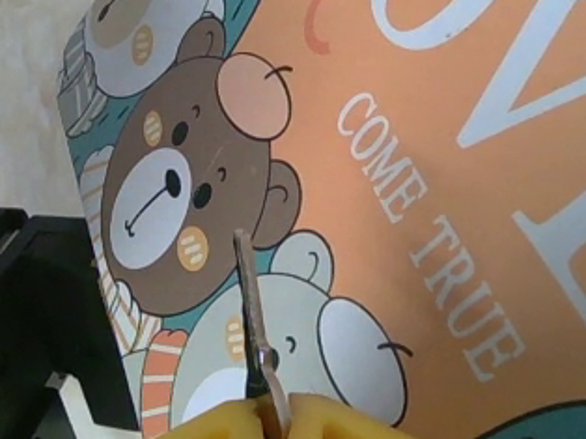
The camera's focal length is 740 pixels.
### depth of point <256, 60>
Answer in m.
0.128 m.

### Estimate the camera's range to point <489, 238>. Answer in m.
0.091 m.

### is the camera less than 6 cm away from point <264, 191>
No.

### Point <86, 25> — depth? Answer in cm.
17.3 cm.

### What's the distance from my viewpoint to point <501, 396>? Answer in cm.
8.8 cm.

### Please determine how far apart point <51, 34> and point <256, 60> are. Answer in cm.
26.1 cm.

